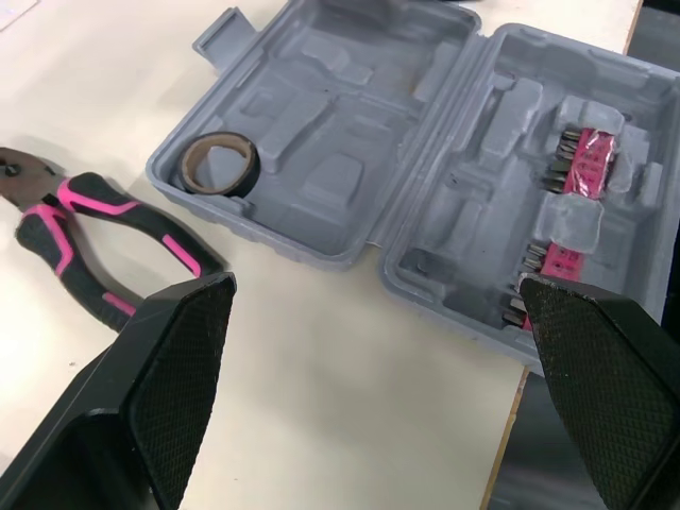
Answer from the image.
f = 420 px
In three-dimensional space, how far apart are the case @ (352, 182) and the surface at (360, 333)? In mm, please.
79 mm
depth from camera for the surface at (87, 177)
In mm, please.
216 mm
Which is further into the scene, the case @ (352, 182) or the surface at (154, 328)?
the case @ (352, 182)
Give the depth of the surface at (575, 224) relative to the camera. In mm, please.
196 mm
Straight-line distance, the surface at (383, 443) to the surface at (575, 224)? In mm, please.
134 mm
